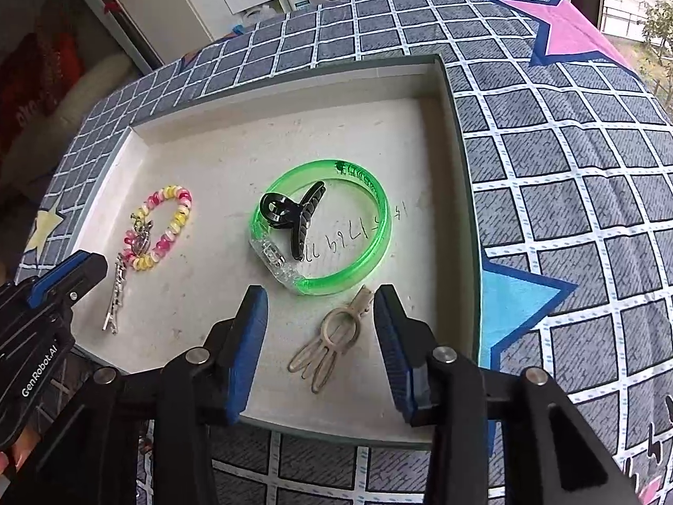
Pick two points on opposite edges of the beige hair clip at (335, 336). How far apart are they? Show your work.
Actual size ≈ 1.8 cm
Opposite edges: (319, 324), (351, 348)
Size in the image = sqrt((351 - 319)^2 + (348 - 324)^2) = 40 px
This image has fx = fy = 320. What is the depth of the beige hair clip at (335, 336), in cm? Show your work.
Distance = focal length * actual size / size in the image = 320 * 1.8 / 40 = 14.4 cm
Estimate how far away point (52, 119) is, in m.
0.85
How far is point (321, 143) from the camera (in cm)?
21.0
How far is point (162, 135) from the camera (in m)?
0.28
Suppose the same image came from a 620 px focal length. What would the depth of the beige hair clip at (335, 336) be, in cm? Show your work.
Distance = focal length * actual size / size in the image = 620 * 1.8 / 40 = 27.9 cm
